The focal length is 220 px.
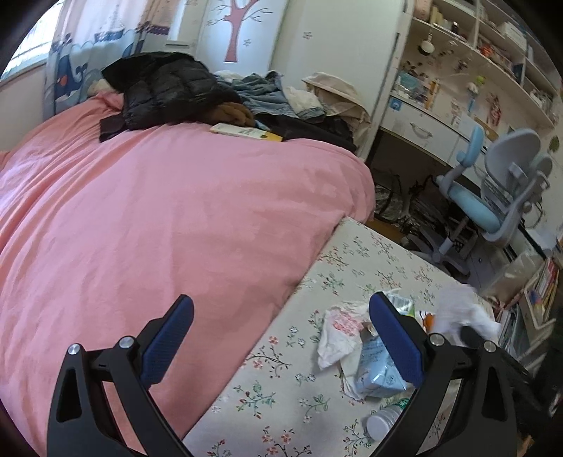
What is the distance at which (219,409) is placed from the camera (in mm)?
150

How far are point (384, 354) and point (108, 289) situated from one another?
291 mm

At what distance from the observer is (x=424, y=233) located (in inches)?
40.75

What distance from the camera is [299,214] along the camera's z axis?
353 millimetres

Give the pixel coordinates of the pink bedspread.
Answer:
[158,218]

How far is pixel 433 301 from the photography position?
0.324 m

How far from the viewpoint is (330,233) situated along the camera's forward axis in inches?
15.24

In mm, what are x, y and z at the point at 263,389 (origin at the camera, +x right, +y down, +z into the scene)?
(-18, 156, 178)

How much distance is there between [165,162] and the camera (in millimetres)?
364

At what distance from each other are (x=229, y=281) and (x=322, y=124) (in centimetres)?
81.5

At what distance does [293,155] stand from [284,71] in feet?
2.693

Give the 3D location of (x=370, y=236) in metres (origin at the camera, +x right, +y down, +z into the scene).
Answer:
(0.183, 0.002, 0.419)

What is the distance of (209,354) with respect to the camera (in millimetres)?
183

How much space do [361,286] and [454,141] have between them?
3.315 feet

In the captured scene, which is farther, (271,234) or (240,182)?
(240,182)

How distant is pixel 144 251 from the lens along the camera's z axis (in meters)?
0.211

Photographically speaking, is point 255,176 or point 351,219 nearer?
point 255,176

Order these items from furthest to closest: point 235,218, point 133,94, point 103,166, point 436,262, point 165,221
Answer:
point 436,262 > point 133,94 > point 103,166 > point 235,218 > point 165,221

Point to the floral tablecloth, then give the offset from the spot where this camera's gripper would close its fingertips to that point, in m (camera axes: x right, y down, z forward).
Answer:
(289, 383), offset (0.008, 0.120, 0.058)
